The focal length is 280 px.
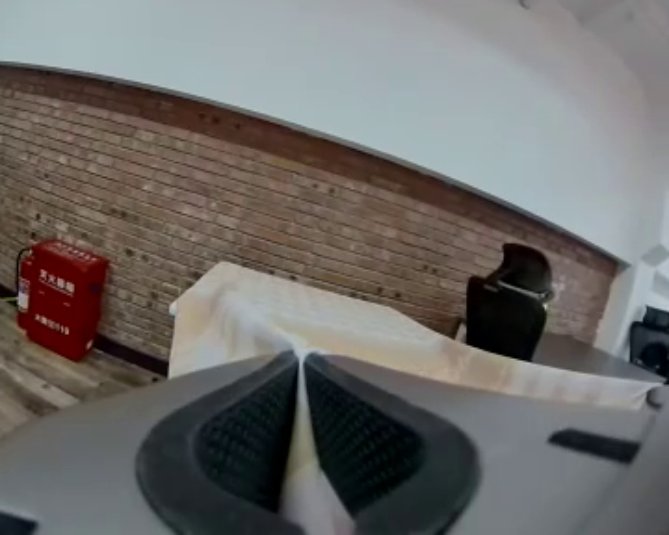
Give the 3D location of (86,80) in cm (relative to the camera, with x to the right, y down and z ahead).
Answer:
(-117.9, -84.4, 83.6)

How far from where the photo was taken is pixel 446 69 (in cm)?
86.8

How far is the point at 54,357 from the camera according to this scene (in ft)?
3.354

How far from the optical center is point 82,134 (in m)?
0.913

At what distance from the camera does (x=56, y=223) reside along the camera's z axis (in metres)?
1.014

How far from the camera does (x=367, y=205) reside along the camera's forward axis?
3.666 ft

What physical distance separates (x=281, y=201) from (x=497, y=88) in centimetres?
98.6

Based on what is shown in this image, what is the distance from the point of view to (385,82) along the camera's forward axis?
873 mm

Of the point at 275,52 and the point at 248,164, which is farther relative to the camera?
the point at 248,164

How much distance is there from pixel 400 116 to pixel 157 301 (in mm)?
1305

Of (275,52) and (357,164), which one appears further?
(357,164)

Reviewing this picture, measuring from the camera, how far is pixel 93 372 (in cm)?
111.0

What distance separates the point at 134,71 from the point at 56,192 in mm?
754

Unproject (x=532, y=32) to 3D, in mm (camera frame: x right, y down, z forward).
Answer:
(905, -954, 831)

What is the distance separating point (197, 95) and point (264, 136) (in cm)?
30.8

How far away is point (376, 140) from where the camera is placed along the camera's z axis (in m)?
0.935

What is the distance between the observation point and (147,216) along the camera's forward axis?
1.052 meters

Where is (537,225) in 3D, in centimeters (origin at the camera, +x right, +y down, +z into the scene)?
(98.3, -16.3, 121.3)

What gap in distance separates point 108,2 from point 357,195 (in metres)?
1.451

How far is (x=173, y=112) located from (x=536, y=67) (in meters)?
1.570
